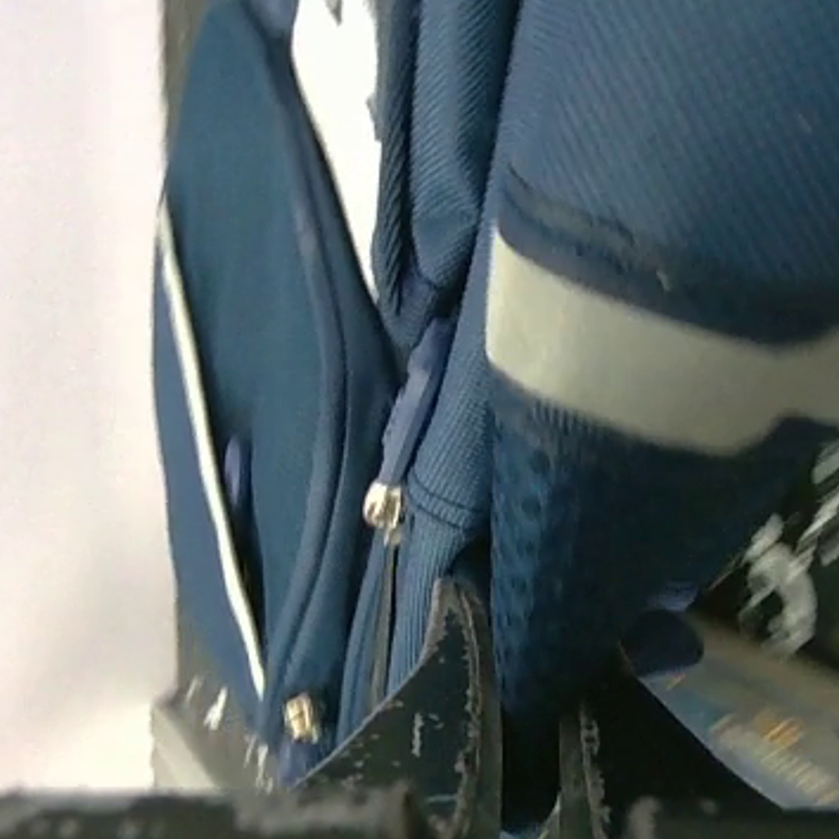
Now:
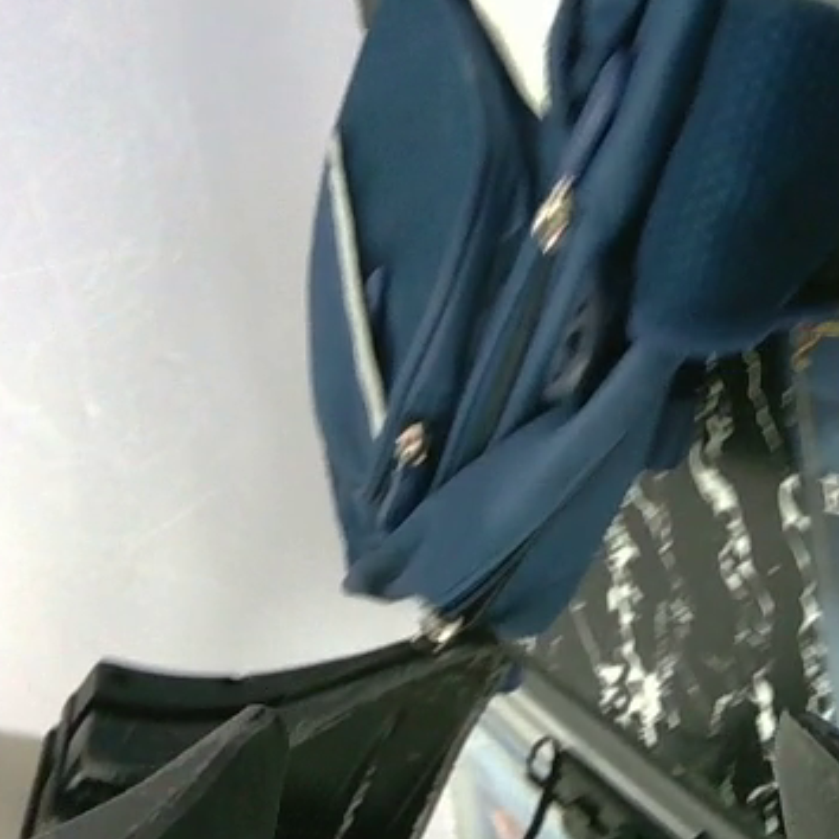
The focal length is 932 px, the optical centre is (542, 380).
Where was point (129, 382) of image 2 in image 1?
out of view
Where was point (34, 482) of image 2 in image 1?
out of view
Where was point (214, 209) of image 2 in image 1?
out of view
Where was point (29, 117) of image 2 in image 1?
out of view
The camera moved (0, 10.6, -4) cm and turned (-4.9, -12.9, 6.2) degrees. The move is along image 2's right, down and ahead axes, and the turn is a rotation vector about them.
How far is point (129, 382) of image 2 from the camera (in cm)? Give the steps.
In image 1: out of view, so can't triangulate
Depth ≈ 64.7 cm
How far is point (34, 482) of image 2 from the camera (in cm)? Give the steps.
In image 1: out of view, so can't triangulate
Depth ≈ 63.6 cm
